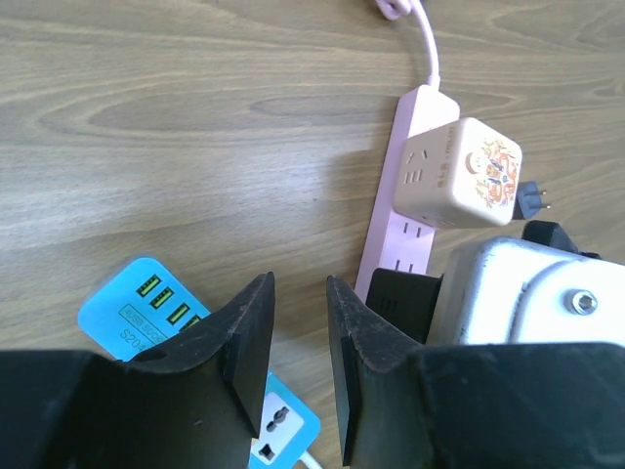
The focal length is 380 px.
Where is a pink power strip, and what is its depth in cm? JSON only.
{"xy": [397, 243], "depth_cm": 27.3}
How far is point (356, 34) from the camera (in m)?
0.287
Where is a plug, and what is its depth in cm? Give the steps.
Pixel: (459, 166)
Endpoints: (401, 163), (516, 183)
Size in pixels = sqrt((516 - 401)^2 + (183 - 163)^2) = 117 px
True size ≈ 7.4 cm
Depth = focal length * true size / size in pixels = 380 * 7.4 / 117 = 24.0 cm
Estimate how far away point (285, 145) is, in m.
0.264
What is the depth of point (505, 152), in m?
0.236
